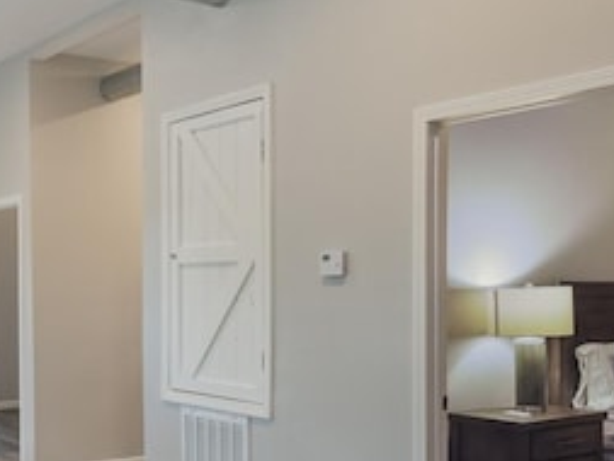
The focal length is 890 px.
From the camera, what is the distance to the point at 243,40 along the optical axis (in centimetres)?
442

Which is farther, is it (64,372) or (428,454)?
(64,372)

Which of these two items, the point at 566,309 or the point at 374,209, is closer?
the point at 374,209

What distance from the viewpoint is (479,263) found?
5.33 metres

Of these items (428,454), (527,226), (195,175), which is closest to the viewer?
(428,454)

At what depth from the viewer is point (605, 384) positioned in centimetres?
559

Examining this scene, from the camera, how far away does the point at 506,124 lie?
18.2ft

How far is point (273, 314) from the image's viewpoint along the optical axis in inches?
165

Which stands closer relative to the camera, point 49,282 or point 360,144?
point 360,144

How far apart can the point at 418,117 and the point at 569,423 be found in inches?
72.8

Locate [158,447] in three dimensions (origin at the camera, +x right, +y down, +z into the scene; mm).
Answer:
(-821, 1219, 4847)

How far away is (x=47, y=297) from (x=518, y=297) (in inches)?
122

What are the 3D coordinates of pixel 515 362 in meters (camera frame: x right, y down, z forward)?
(1.13, 0.75, 5.26)

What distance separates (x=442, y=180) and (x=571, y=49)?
679 millimetres

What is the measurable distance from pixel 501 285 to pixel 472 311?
364 millimetres

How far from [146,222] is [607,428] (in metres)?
2.70

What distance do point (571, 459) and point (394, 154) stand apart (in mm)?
1901

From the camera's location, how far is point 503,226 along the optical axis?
5498 millimetres

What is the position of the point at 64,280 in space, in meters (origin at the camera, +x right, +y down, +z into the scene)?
(-1.74, 0.35, 6.20)

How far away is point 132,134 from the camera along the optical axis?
21.9 feet

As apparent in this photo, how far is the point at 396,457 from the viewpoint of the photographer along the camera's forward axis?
3648mm

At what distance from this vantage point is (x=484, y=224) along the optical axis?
17.7 ft

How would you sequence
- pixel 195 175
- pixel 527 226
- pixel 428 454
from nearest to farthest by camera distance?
pixel 428 454
pixel 195 175
pixel 527 226
